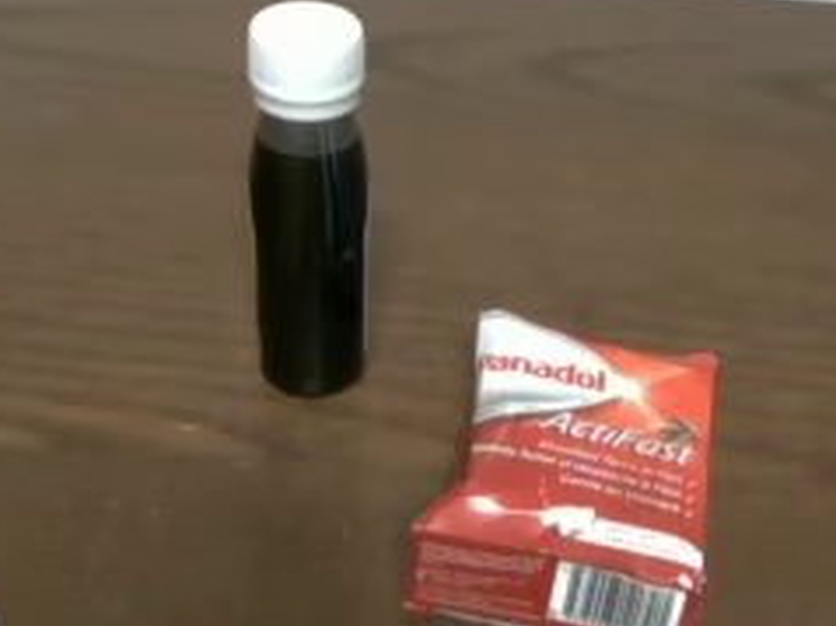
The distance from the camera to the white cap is 28.9 centimetres.
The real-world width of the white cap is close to 2.8 centimetres.
